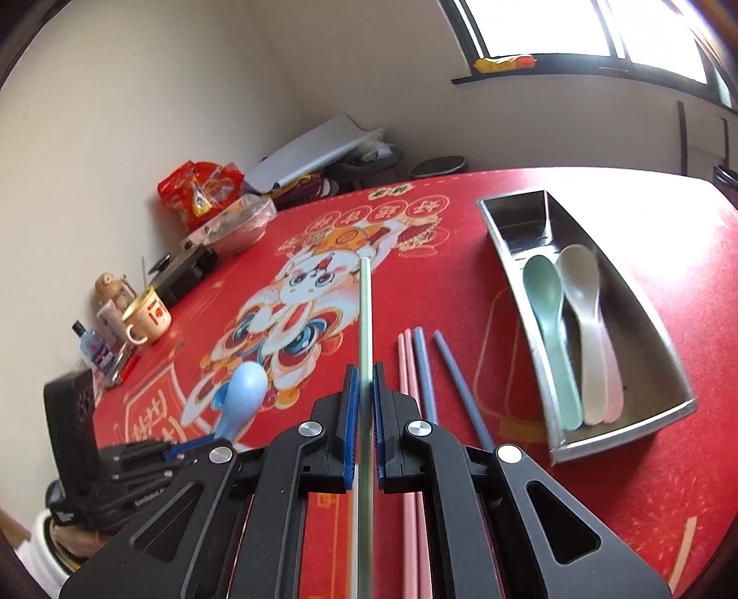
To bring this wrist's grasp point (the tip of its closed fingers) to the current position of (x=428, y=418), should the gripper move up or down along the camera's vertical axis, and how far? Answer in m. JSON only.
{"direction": "down", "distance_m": 0.036}

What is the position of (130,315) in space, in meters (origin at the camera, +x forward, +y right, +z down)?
(0.416, -0.452, 0.018)

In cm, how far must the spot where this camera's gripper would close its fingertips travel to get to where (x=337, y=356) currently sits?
12.9

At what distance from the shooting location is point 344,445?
0.247 ft

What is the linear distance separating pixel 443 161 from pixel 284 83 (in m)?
0.899

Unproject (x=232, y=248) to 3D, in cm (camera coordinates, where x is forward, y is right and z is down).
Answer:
(61.0, -30.7, -13.6)

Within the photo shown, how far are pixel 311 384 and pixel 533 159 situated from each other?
47.32 inches

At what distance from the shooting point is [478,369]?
7.44 inches

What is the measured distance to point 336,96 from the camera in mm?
1083

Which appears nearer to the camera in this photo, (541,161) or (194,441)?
(194,441)

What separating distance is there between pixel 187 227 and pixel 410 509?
3.055ft

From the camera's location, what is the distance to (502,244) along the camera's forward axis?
21.6 centimetres

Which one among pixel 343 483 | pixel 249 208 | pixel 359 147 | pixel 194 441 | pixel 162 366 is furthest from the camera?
pixel 359 147

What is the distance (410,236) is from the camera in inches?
14.57

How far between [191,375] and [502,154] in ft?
4.125

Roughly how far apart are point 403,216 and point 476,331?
26.8 cm

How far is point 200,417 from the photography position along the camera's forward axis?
0.259m

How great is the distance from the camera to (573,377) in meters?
0.132

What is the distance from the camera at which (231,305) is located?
1.422ft

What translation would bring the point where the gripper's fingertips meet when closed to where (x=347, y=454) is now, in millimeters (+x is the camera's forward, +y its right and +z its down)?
(-55, -6, 6)

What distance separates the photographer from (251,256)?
1.892ft

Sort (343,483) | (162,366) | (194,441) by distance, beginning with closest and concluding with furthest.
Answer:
(343,483), (194,441), (162,366)

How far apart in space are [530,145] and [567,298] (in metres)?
1.079

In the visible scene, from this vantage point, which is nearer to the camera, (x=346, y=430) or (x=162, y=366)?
(x=346, y=430)

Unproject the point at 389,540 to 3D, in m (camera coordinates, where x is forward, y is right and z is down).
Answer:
(0.122, 0.015, 0.134)

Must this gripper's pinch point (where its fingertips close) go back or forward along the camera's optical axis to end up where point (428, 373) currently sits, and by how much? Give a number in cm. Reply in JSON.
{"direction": "forward", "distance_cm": 6.8}

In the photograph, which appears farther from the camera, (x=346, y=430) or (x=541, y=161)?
(x=541, y=161)
